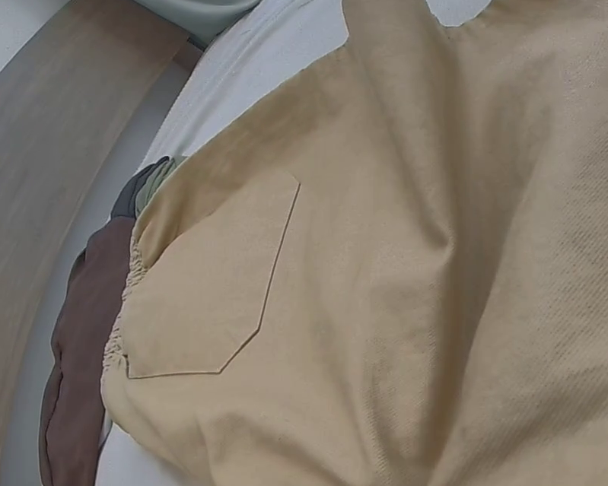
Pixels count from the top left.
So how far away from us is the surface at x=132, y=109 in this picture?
119.3 centimeters
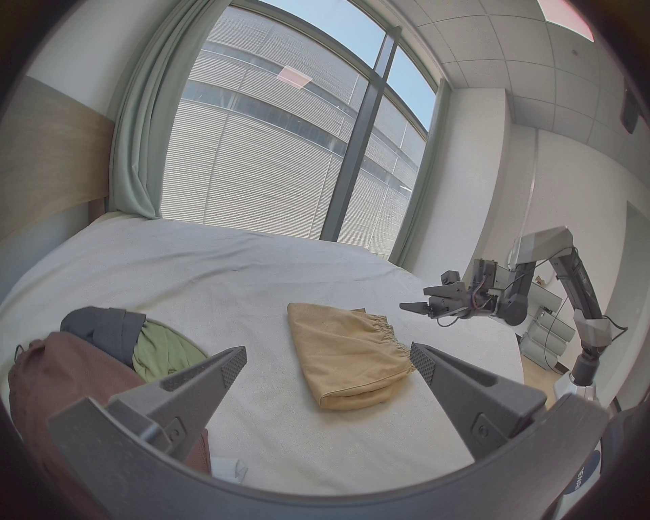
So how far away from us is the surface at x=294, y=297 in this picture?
49.0 centimeters
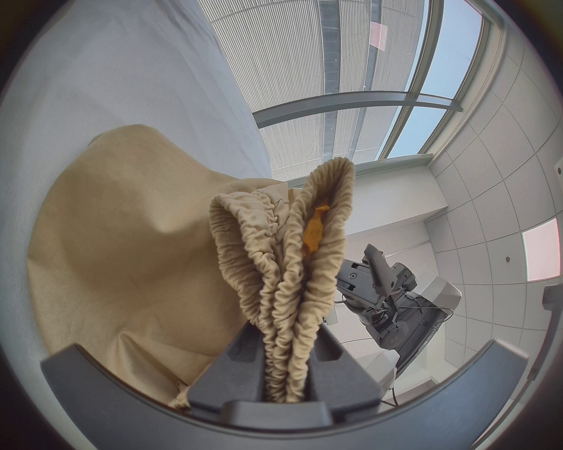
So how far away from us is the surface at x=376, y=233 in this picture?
220.7 centimeters
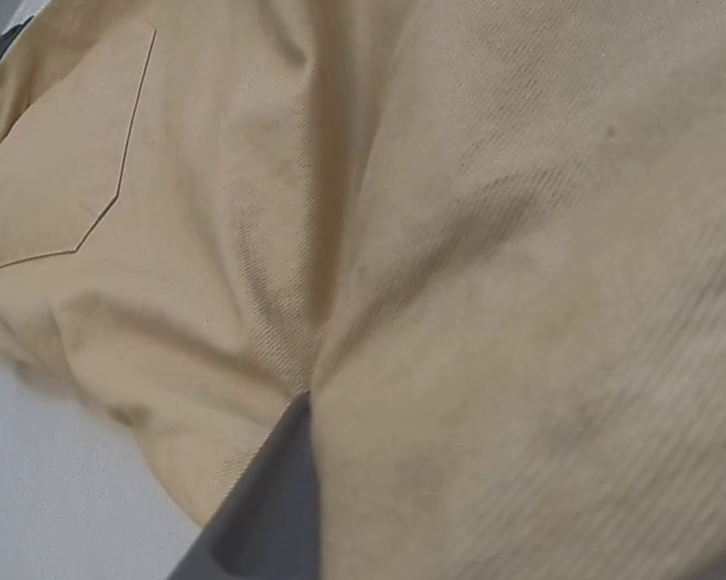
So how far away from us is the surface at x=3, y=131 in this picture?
27.5 centimeters
